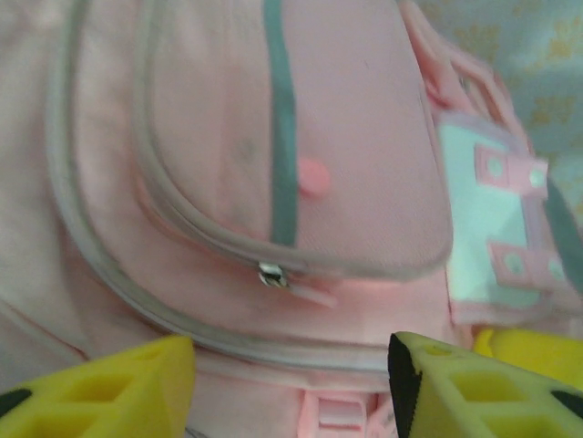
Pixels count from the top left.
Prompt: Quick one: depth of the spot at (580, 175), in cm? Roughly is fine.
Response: around 52 centimetres

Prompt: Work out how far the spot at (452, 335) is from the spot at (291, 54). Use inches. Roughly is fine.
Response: around 6 inches

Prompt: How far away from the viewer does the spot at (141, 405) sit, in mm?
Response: around 66 millimetres

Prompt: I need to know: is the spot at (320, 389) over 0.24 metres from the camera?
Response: nope

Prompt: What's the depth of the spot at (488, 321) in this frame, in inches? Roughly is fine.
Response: around 7 inches

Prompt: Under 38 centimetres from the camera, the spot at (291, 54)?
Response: yep

